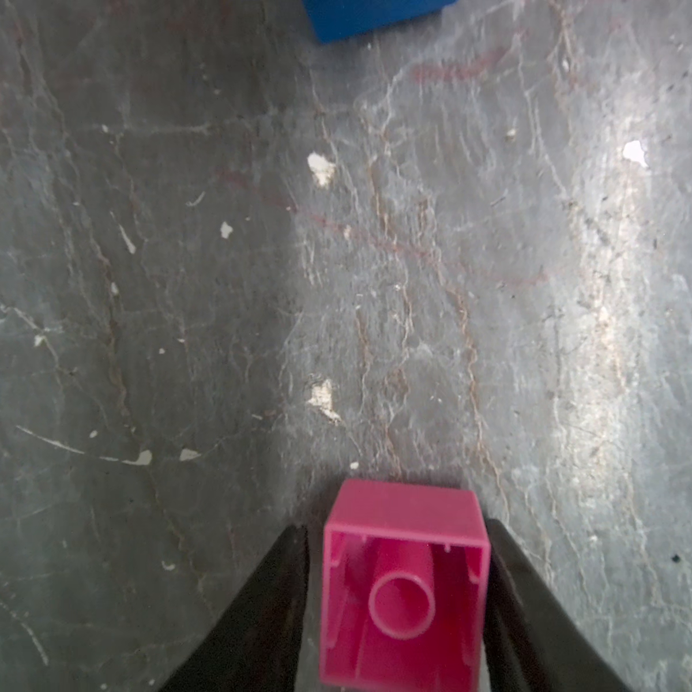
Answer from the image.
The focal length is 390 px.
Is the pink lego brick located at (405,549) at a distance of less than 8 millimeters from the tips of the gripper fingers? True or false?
false
